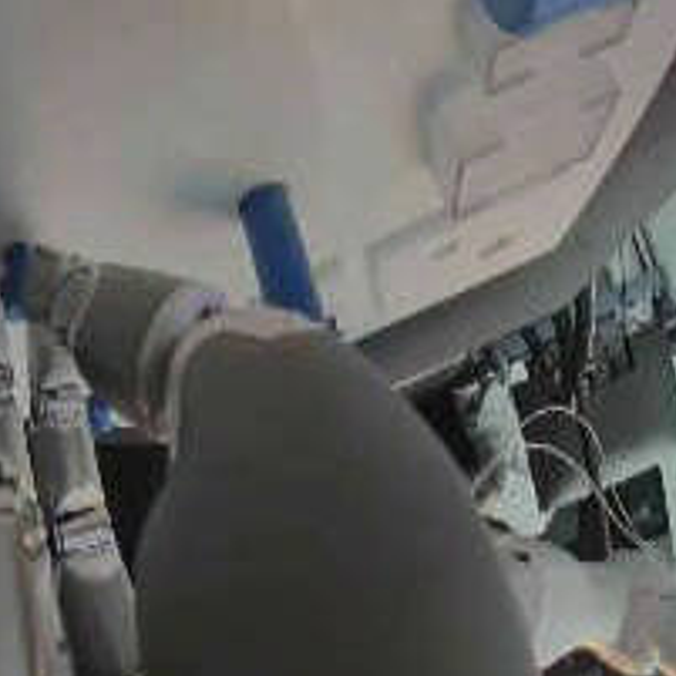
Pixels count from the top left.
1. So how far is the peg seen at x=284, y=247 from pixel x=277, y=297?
approximately 1.3 centimetres
